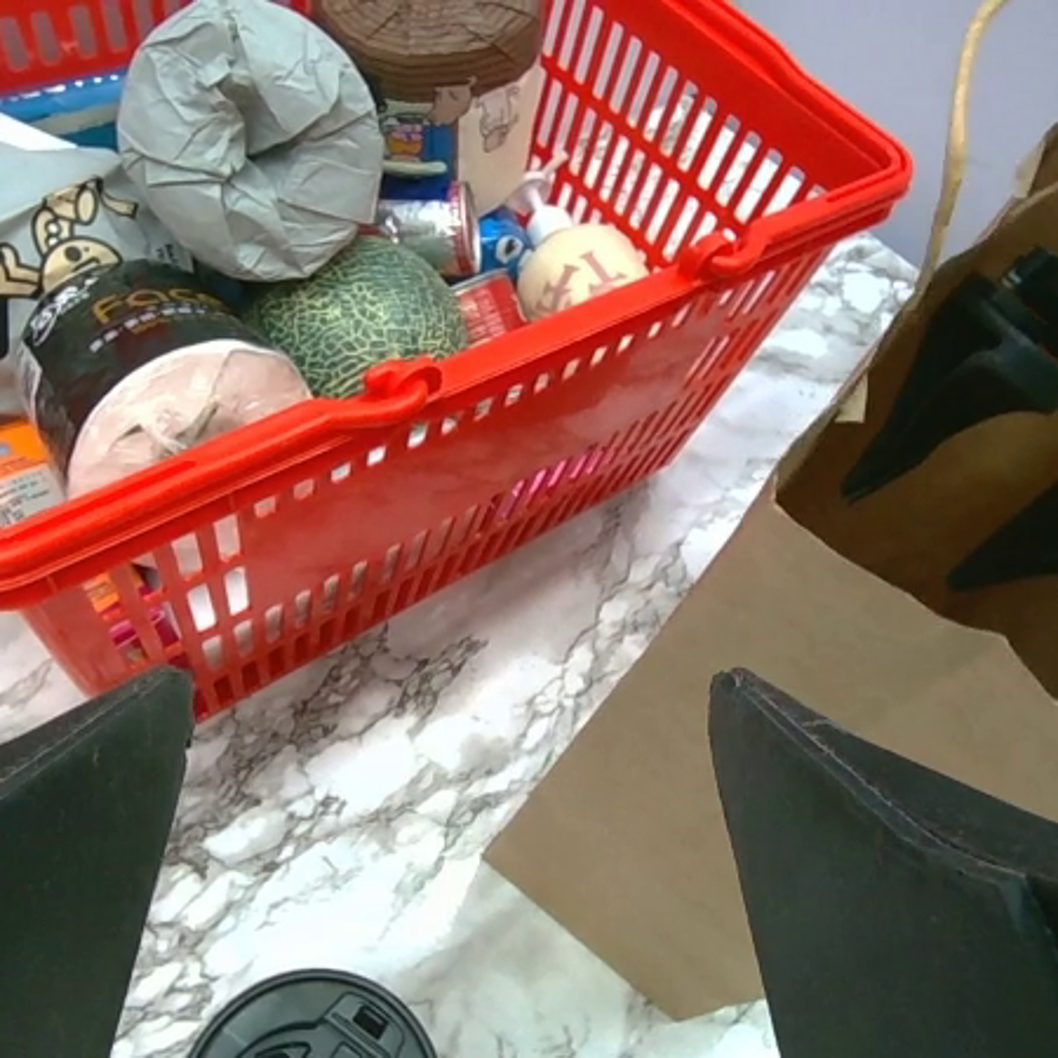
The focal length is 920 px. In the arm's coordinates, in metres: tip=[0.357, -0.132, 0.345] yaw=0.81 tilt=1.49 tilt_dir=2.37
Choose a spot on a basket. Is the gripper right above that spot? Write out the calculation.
Basket: pixel (342, 546)
Spot straight below the gripper: (370, 977)
Offset right in the picture ≈ -0.024 m
Offset up in the picture ≈ 0.162 m
Picture right, in the arm's axes = (cos(yaw), sin(yaw)) = (cos(0.81), sin(0.81)) = (0.689, 0.724)
Picture up, in the arm's axes = (-sin(yaw), cos(yaw)) = (-0.724, 0.689)
Move = offset right × picture right + offset up × picture up = -0.024 × (0.689, 0.724) + 0.162 × (-0.724, 0.689) = (-0.134, 0.094) m
Target = tip + move = (0.357, -0.132) + (-0.134, 0.094) = (0.223, -0.038) m
Distance to move = √((-0.134)² + 0.094²) = 0.164 m
Lined up (within 0.02 m)? 0.164 ≥ 0.02, so no
